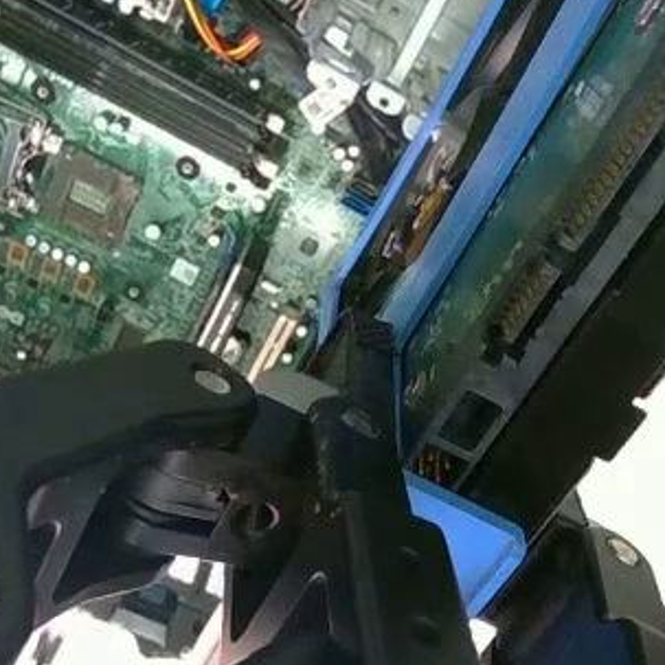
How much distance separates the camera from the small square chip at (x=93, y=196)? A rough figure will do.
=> 17in
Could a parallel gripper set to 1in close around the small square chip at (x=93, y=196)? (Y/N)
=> N
